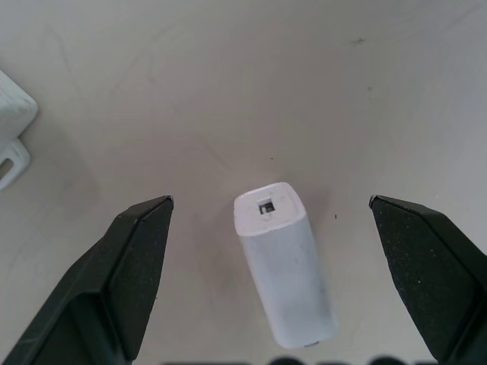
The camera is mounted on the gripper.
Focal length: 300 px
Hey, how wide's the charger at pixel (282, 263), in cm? Around 2.2cm
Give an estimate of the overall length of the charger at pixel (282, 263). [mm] Around 59mm
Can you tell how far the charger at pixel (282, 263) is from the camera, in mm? Around 96mm
